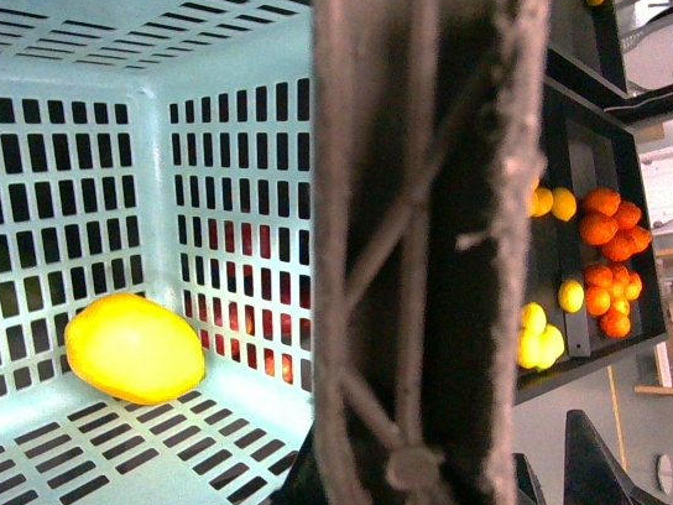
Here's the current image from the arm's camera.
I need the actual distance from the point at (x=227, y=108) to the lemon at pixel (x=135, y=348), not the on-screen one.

149 millimetres.

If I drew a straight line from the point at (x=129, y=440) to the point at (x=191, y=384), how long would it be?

50 millimetres.

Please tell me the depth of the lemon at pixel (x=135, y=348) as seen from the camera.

285 millimetres.

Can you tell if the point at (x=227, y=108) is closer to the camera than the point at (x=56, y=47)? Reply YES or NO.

NO.

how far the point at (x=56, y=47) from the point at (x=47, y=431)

207 millimetres.

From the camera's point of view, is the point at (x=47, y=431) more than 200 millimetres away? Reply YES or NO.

YES.

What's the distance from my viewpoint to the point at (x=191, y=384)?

307 millimetres.

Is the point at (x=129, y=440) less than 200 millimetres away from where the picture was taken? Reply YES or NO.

NO.

